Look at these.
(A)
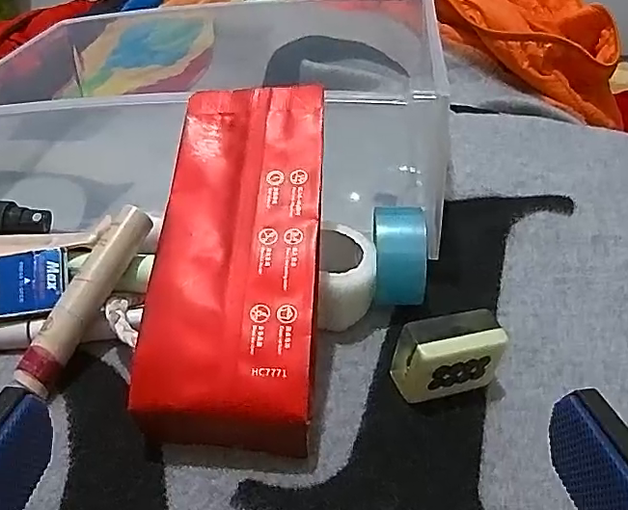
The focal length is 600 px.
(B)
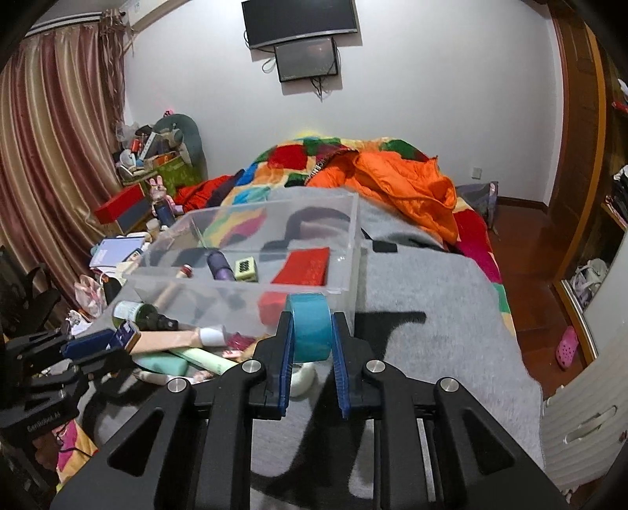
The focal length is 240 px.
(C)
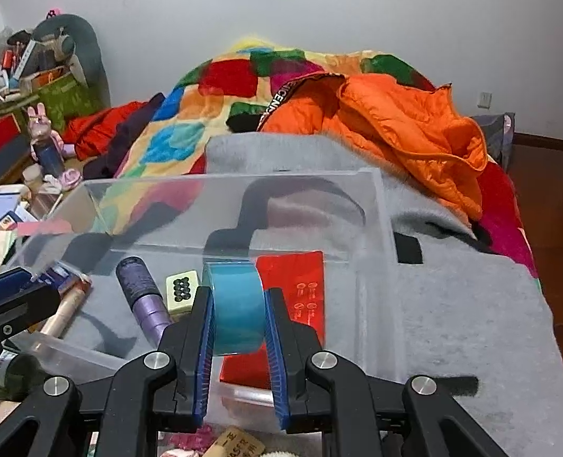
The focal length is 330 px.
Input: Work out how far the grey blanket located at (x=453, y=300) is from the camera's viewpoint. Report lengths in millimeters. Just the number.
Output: 214
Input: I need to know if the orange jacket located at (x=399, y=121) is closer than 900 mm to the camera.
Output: Yes.
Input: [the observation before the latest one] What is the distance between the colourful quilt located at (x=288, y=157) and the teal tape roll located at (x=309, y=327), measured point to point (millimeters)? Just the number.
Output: 849
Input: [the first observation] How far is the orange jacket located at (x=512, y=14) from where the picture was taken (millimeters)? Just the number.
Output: 540
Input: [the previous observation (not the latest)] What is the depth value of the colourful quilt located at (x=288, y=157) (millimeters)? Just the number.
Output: 847
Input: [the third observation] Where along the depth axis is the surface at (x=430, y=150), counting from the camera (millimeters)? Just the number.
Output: 417
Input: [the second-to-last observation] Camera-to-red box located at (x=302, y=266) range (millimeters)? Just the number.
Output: 279
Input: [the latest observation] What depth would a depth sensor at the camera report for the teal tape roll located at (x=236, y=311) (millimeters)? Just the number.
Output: 112
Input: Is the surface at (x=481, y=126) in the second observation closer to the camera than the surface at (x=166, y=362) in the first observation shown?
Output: No.
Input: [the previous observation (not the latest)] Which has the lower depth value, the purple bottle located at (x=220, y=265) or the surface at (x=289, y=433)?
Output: surface at (x=289, y=433)
